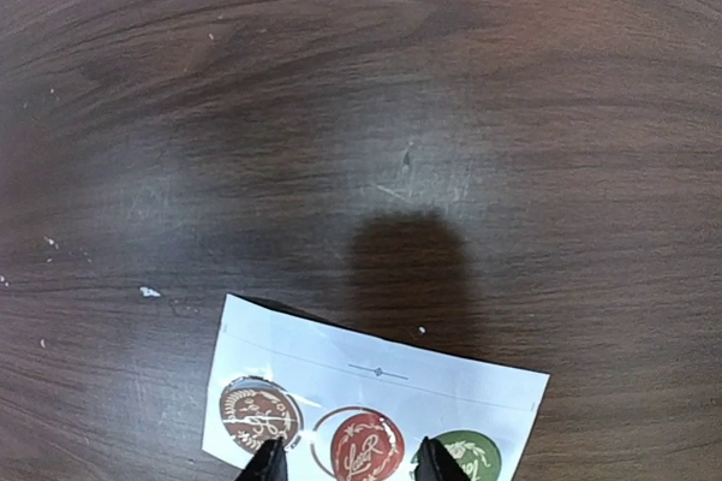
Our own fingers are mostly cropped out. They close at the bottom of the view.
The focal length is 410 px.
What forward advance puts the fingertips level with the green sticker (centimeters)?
About 2.3cm.
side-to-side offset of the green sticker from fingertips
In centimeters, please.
It comes to 4.3cm right.
